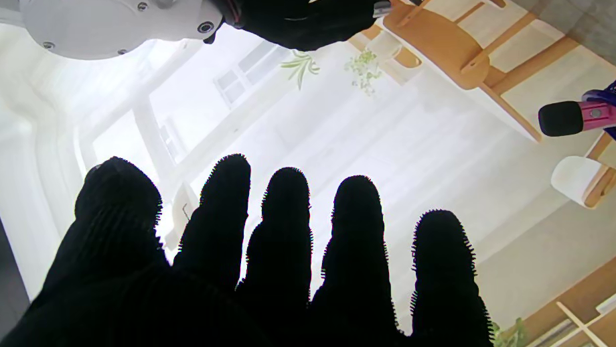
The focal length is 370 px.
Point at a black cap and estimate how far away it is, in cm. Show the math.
Location: (562, 120)
Edges: (558, 102), (563, 135)
Size in pixels = √((563 - 558)² + (135 - 102)²) = 33 px
Actual size ≈ 1.7 cm
Depth = focal length × actual size / size in pixels = 370 × 1.7 / 33 = 19.1 cm
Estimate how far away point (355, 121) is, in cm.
52.1
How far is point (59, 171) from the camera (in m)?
0.848
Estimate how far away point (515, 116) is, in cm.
43.3
